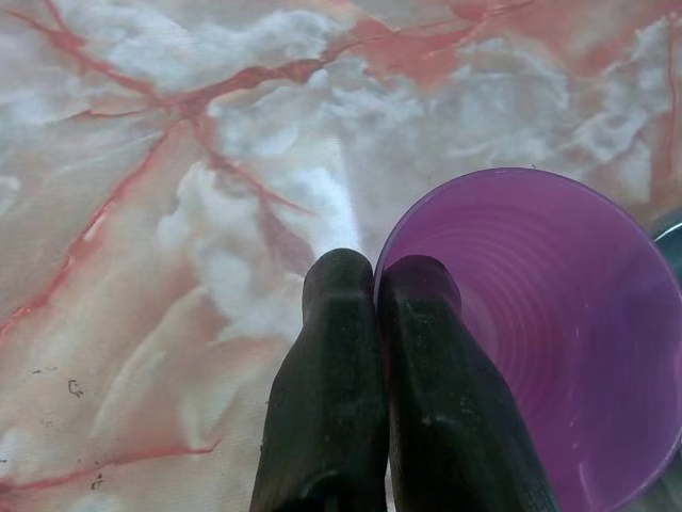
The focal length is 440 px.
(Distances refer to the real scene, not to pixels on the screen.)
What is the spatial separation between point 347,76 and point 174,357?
0.163 metres

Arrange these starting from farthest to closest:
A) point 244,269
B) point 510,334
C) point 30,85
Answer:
point 30,85
point 244,269
point 510,334

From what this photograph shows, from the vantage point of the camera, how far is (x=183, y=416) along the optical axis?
0.161m

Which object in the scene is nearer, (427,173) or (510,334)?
(510,334)

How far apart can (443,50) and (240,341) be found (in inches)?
7.50

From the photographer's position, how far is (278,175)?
203 millimetres

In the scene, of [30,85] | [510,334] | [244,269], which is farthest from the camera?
[30,85]

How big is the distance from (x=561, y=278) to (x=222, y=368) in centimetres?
12.4

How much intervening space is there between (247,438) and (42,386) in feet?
0.264

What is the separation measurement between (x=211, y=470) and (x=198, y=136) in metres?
0.147

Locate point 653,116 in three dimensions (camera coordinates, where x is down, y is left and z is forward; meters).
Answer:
(-0.075, -0.166, 0.231)

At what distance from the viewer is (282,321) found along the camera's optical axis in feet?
0.579

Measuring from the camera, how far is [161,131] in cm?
21.0

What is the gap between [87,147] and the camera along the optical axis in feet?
0.670

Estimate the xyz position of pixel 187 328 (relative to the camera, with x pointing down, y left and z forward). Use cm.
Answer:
(2.9, 6.3, 17.4)

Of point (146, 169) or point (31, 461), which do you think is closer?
point (31, 461)

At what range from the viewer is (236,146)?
208 millimetres

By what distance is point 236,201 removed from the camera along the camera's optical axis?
0.196m

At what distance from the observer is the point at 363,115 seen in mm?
219

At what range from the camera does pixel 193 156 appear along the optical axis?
205 millimetres

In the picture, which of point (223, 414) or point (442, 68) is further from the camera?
point (442, 68)

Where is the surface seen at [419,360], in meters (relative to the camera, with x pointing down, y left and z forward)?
(0.015, -0.011, 0.064)

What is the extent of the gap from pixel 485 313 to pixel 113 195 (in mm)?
166
